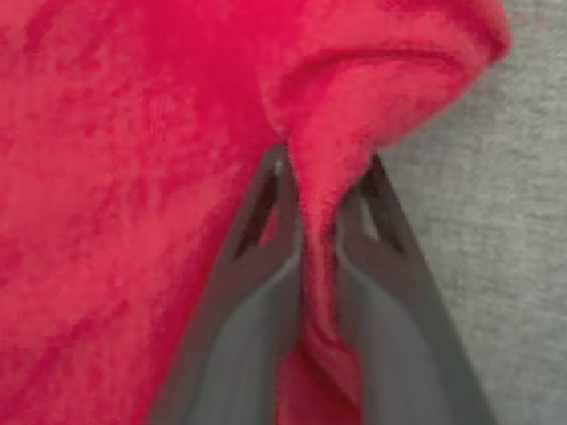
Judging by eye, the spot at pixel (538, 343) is 98 mm from the camera.
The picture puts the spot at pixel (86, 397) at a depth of 97 mm.
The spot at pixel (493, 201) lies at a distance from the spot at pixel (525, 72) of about 22 mm.
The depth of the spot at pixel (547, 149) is 101 mm.
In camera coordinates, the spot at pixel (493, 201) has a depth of 101 mm.
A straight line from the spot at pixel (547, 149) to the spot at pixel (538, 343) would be 29 mm long.
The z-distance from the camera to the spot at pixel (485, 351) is 99 mm.
